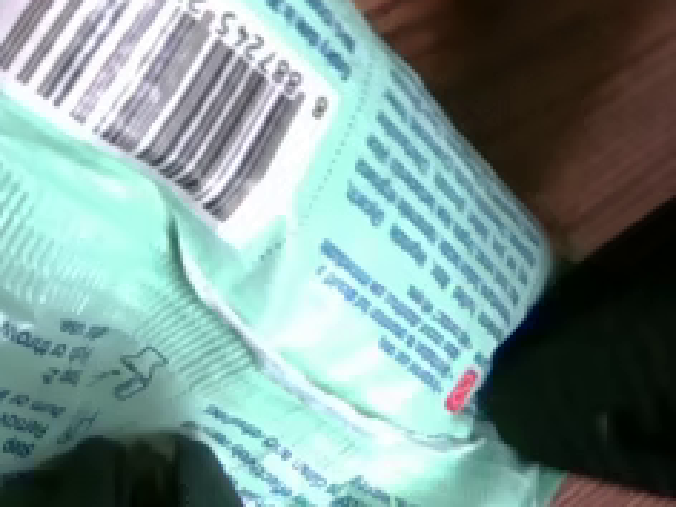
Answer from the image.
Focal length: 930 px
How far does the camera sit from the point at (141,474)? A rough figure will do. roughly 90 millimetres
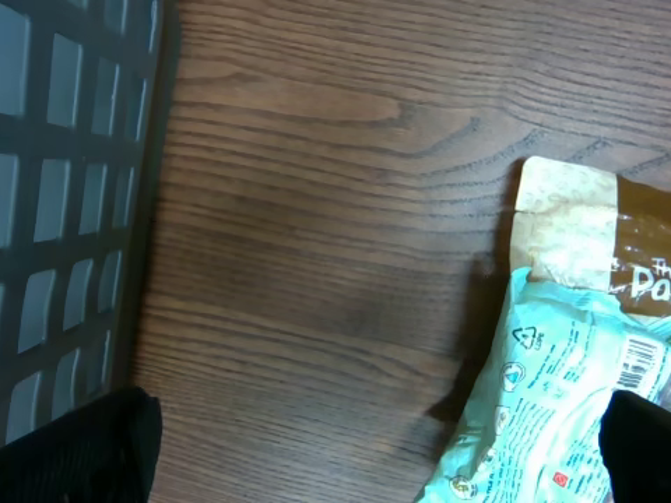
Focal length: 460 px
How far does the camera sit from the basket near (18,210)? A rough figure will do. roughly 136 millimetres
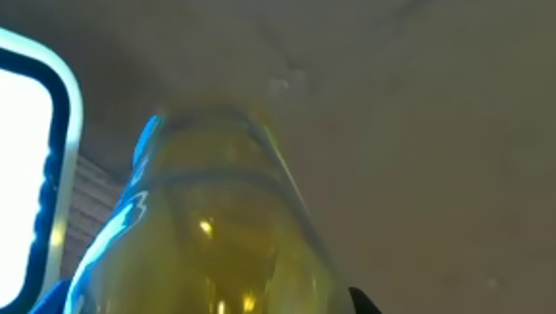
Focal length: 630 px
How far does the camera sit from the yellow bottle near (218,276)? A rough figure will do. roughly 73 millimetres
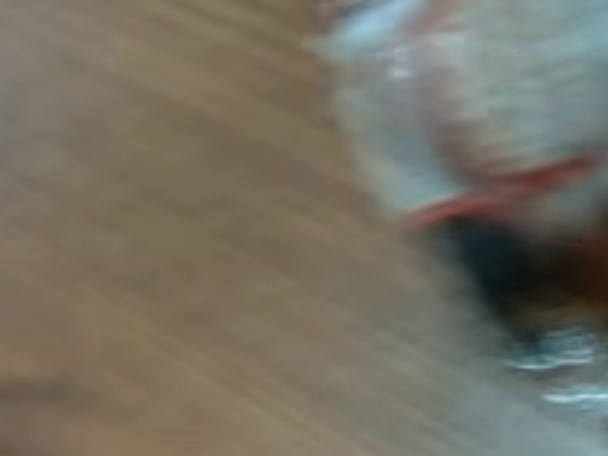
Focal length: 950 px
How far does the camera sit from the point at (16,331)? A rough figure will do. roughly 172 millimetres
